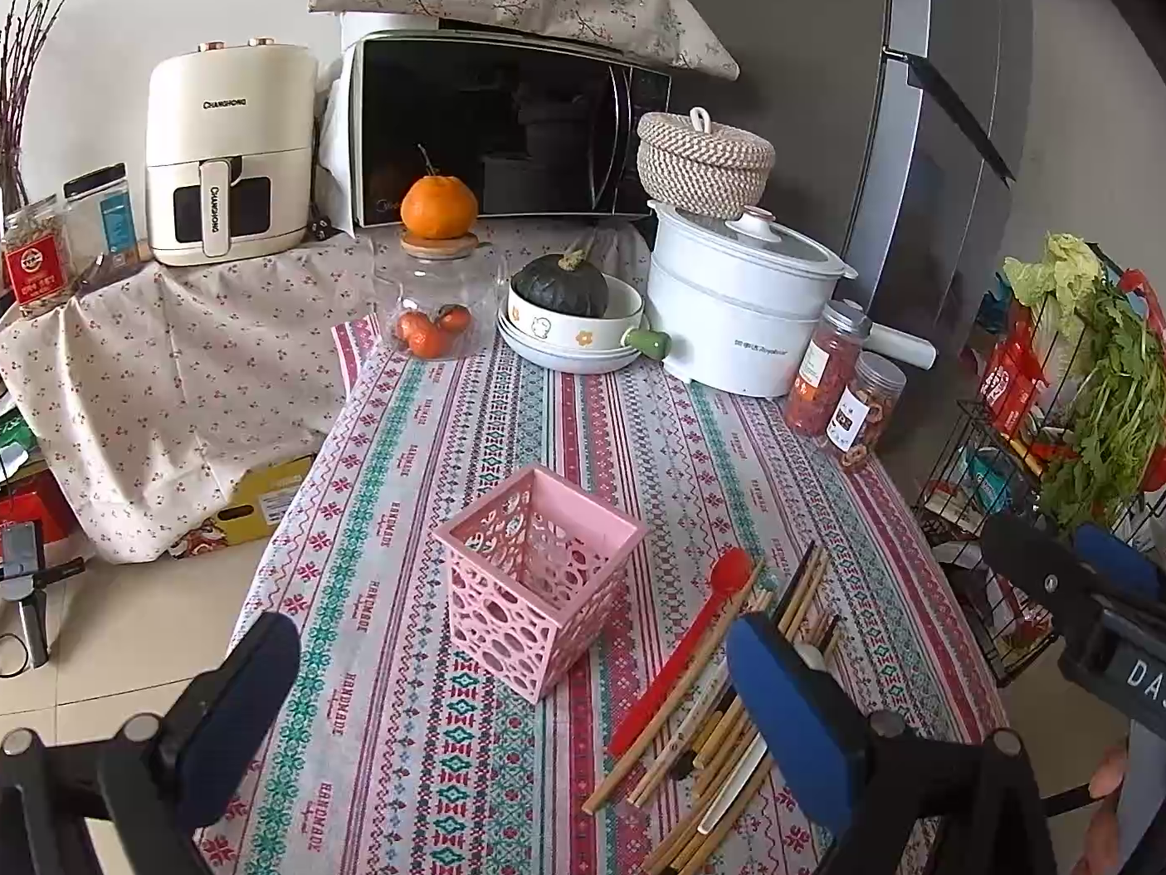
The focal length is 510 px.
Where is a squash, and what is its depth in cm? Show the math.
Location: (554, 281)
Opposite edges: (512, 283), (607, 283)
Size in pixels = 607 - 512 = 95 px
Actual size ~ 10.1 cm
Depth = focal length * actual size / size in pixels = 510 * 10.1 / 95 = 54.2 cm
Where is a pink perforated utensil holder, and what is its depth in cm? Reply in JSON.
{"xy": [535, 554], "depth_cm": 31.2}
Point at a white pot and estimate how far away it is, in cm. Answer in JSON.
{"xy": [739, 293], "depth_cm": 45.2}
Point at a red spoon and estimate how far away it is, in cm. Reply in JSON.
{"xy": [734, 566], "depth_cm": 35.3}
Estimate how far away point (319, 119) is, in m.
0.536
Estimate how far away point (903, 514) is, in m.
0.412
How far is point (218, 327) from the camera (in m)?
0.569
